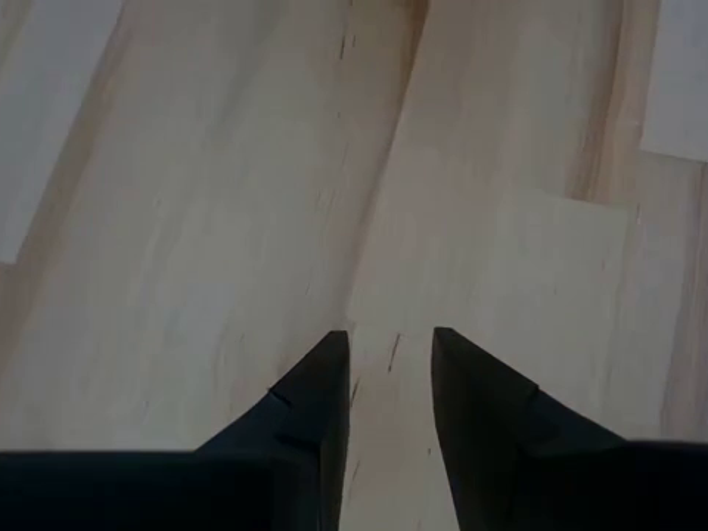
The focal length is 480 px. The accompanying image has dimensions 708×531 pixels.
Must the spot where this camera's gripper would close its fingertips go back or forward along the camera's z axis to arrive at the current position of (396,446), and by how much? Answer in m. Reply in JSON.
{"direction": "forward", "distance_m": 0.057}

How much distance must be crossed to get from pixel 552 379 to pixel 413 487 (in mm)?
61

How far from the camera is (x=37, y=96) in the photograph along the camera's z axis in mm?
208

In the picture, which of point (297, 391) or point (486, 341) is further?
point (486, 341)

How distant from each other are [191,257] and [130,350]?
0.042m

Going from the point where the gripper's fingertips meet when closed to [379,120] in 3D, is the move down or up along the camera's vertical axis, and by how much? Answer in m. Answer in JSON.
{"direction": "up", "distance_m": 0.078}

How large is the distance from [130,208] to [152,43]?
0.078m

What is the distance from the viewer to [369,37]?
205mm

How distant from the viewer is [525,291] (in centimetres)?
17.7

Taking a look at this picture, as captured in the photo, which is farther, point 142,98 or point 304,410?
point 142,98

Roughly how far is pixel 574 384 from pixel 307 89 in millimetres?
153

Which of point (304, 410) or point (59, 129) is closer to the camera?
point (304, 410)

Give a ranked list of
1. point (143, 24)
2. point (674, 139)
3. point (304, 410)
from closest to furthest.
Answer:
point (304, 410) < point (674, 139) < point (143, 24)

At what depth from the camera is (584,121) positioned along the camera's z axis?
0.191 m

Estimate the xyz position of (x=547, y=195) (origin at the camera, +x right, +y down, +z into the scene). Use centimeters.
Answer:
(7.3, -2.6, 18.5)

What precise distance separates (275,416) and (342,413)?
2.3 cm

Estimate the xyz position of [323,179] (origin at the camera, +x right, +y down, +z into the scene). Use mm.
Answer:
(-12, -34, 191)

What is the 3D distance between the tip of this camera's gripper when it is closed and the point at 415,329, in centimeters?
6.8

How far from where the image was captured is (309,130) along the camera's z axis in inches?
7.74

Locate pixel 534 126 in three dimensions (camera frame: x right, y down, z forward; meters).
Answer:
(0.071, -0.055, 0.192)

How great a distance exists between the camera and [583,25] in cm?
20.1

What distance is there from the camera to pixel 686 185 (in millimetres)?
183

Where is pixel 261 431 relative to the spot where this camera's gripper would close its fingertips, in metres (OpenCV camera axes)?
(-0.018, 0.002, -0.047)

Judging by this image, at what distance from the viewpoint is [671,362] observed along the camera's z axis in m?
0.168

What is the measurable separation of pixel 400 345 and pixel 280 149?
92mm

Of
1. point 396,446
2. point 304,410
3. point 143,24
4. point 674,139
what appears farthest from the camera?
point 143,24

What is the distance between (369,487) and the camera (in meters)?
0.163
